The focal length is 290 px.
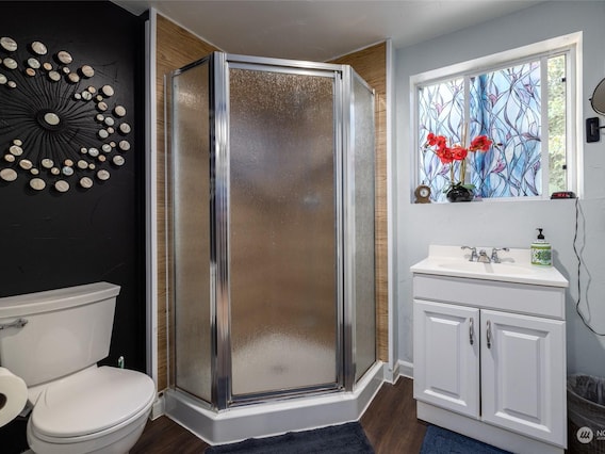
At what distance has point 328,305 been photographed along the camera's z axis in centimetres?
174

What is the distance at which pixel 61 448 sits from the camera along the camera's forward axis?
3.53 ft

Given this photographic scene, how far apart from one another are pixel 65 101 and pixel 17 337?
3.68ft

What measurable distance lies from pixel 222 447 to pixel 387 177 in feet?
6.15

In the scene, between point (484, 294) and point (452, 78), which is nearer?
point (484, 294)

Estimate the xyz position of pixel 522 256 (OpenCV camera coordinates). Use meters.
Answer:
(1.32, 0.17, 1.68)

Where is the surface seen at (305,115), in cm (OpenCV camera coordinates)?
(2, -65, 170)

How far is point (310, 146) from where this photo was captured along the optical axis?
1.71m

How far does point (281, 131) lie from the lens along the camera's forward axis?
5.49ft

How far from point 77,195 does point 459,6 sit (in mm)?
2392

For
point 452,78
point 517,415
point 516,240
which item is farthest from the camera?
point 452,78

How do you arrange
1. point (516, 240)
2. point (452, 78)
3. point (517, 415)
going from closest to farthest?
point (517, 415)
point (516, 240)
point (452, 78)

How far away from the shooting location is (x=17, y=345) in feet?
4.23

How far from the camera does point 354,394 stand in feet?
5.51

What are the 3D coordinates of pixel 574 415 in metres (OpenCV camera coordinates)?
(1.30, 0.89, 1.33)

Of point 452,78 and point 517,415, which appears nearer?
point 517,415

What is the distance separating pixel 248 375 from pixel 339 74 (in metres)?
1.81

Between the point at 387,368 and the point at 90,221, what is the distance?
2070 mm

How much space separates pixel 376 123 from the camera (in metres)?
2.11

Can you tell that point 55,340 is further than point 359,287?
No

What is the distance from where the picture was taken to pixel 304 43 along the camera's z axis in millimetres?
2134

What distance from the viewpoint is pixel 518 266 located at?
1.68 m

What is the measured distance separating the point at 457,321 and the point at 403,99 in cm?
157
